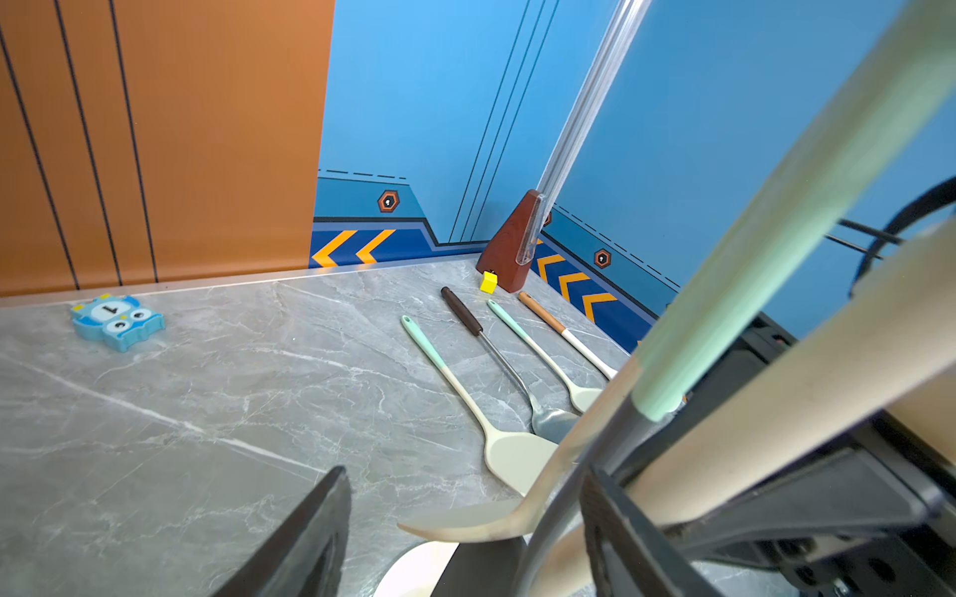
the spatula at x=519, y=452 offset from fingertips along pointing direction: 237 mm
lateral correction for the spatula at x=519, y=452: right
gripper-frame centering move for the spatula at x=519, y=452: 67 mm to the right and 281 mm down
